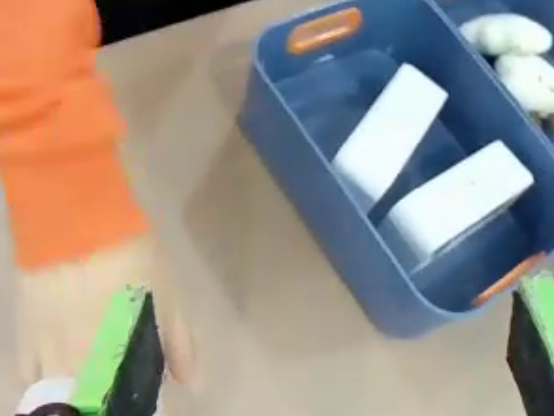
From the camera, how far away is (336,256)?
0.558m

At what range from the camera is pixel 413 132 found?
1.795 ft

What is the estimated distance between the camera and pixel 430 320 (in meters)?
0.489

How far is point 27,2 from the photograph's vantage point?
13.13 inches

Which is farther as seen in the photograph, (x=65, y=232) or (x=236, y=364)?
(x=236, y=364)

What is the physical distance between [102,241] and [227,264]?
18.7cm

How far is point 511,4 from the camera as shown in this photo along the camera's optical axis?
0.749 meters

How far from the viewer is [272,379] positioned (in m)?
0.519

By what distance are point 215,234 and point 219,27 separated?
0.214 m

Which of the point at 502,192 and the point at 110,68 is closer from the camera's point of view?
the point at 502,192

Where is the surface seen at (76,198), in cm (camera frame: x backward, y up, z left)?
(-36.4, 0.3, 11.0)

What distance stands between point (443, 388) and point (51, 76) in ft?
1.296

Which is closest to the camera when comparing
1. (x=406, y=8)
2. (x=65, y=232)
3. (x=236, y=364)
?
(x=65, y=232)

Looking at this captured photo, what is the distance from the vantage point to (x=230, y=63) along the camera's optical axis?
0.632 m

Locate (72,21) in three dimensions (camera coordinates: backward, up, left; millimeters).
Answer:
(-350, 98, 112)

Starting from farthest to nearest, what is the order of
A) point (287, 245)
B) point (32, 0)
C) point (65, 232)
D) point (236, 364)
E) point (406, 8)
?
point (406, 8) > point (287, 245) > point (236, 364) > point (65, 232) > point (32, 0)

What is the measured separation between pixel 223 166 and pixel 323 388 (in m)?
0.204

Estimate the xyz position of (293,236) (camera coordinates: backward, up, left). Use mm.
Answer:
(-574, -24, -13)

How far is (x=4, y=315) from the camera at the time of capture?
1.599 ft

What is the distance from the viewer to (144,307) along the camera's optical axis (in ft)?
0.466

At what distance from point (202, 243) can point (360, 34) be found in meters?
0.256

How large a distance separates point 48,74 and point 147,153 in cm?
22.9

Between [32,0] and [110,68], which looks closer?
[32,0]
